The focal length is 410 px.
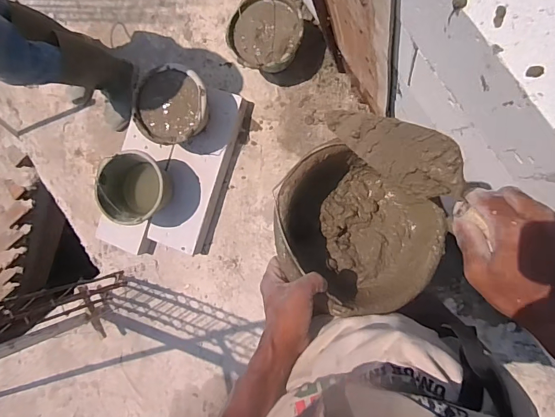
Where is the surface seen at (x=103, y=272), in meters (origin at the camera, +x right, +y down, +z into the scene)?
(-0.684, 0.252, 1.593)

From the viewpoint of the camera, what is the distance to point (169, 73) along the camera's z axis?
1279 mm

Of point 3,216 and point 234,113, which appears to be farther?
point 3,216

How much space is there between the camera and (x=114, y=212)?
1.326 metres

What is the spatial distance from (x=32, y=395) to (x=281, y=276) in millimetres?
1669

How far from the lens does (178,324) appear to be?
1535 millimetres

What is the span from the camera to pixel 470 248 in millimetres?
369

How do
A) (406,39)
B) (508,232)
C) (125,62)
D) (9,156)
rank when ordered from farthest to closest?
(9,156)
(125,62)
(406,39)
(508,232)

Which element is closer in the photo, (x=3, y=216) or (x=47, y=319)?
(x=47, y=319)

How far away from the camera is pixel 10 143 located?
1916 mm

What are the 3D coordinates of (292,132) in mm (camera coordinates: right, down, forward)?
(53, -266, 1428)

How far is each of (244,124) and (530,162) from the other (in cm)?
111.2

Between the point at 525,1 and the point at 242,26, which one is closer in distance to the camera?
the point at 525,1

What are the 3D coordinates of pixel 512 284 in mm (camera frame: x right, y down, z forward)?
(189, 61, 326)

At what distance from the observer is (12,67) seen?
1.130 m

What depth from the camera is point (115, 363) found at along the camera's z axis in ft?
5.226

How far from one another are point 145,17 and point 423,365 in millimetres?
1541

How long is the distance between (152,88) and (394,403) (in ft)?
3.933

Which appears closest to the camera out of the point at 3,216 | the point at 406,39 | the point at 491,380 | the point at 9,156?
the point at 491,380

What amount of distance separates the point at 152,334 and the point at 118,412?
345 millimetres

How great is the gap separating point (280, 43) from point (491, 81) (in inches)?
39.12

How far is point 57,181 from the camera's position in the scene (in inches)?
64.78

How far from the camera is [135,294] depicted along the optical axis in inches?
61.54
